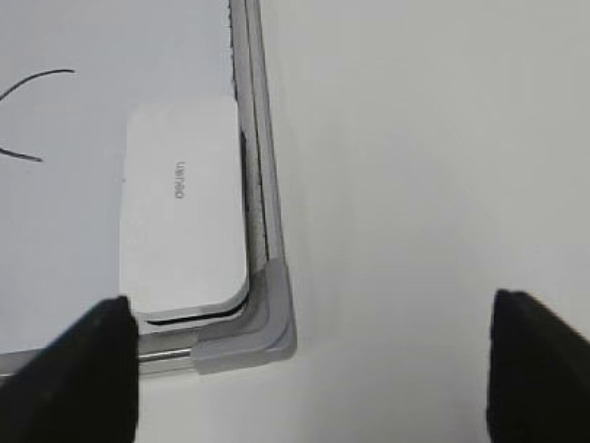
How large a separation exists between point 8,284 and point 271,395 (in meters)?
0.150

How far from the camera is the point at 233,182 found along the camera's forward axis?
356mm

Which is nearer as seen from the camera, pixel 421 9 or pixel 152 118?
pixel 152 118

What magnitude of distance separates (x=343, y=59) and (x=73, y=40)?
0.178 metres

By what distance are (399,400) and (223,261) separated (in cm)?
10.1

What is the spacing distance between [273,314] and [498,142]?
0.533 feet

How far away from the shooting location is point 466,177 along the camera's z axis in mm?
384

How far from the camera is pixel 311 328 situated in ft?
1.135

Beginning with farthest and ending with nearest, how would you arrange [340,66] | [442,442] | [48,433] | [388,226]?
[340,66] > [388,226] > [442,442] > [48,433]

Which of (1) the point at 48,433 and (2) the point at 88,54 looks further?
(2) the point at 88,54

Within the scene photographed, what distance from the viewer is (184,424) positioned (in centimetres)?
32.8

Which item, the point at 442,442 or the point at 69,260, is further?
the point at 69,260

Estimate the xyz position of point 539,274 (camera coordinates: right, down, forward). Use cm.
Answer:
(11.9, 2.6, 34.8)

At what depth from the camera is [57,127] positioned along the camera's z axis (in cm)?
43.0

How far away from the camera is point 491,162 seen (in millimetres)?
387

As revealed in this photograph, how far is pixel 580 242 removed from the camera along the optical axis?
35.5 centimetres

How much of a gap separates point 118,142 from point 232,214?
0.111m

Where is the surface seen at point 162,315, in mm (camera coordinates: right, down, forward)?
(-59, 42, 324)

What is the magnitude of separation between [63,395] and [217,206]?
26.0 cm

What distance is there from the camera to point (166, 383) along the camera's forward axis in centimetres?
33.9

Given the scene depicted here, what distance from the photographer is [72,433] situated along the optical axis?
0.306 ft

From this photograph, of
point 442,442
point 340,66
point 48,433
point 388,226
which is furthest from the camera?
point 340,66

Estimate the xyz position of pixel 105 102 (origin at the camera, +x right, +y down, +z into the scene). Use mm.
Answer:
(-115, -72, 437)
